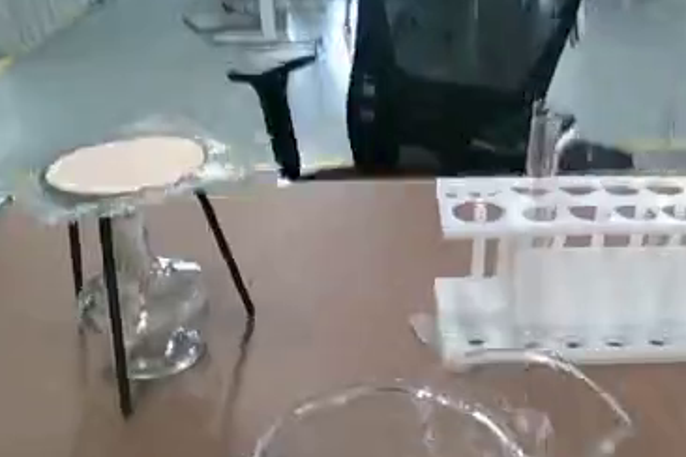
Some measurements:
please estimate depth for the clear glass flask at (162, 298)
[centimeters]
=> 42.8
